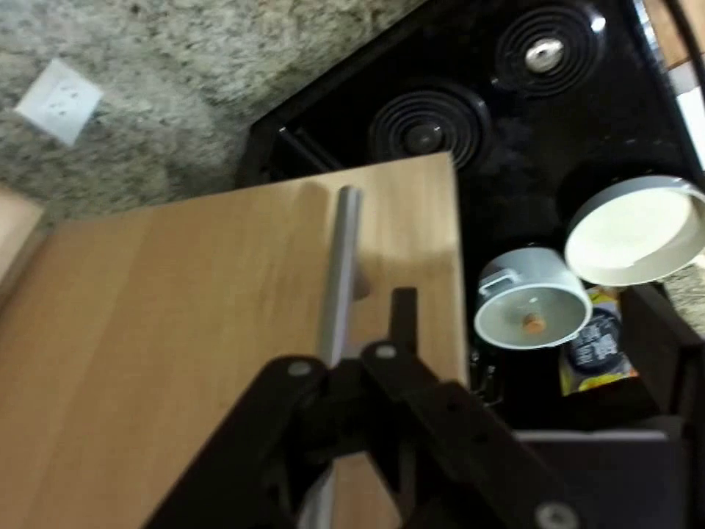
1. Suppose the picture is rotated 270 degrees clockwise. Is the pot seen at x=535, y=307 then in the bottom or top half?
top
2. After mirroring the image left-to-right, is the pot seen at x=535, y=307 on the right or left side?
left
